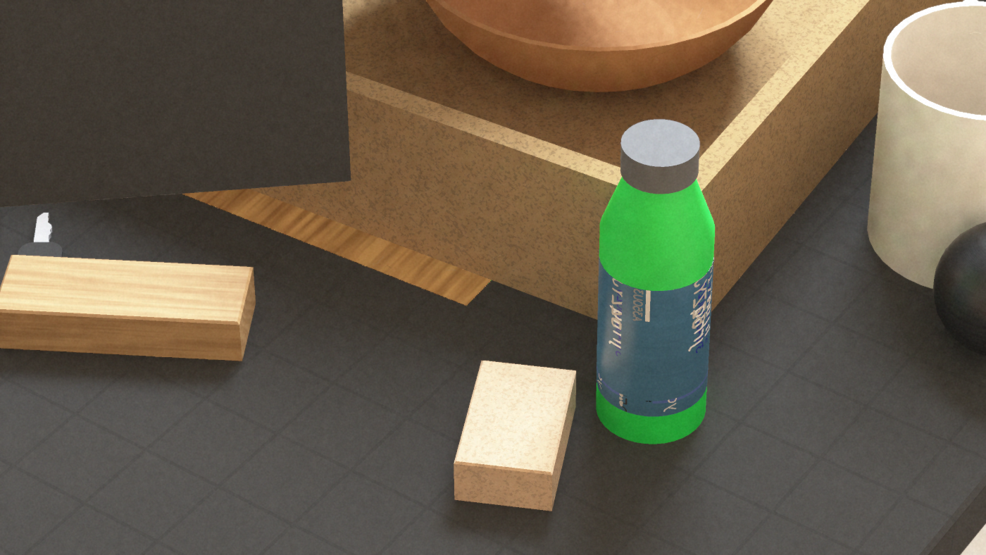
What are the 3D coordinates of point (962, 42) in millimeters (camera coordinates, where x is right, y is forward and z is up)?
(203, 1284, 102)

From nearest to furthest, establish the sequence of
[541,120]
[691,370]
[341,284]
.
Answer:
[691,370] → [341,284] → [541,120]

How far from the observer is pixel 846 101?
1.32m

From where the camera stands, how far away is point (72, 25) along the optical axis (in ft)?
3.46

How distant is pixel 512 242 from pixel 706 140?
13.5 cm

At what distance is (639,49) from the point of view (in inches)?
51.48

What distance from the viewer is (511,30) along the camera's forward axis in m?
1.41

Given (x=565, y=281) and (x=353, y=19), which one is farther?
(x=353, y=19)

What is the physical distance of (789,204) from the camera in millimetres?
1303

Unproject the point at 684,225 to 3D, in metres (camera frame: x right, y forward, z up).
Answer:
(0.073, 1.134, 0.020)

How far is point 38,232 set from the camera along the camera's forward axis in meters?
1.30

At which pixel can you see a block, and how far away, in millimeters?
(126, 307), 1231 millimeters

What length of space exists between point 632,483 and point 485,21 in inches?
12.23

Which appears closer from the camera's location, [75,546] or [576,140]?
[75,546]

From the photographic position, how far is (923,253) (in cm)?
126.2

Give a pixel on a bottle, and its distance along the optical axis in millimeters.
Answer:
(655,289), 1145 millimeters

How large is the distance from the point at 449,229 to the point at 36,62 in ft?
0.86

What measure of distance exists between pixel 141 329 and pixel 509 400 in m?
0.16

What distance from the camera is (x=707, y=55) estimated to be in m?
1.33
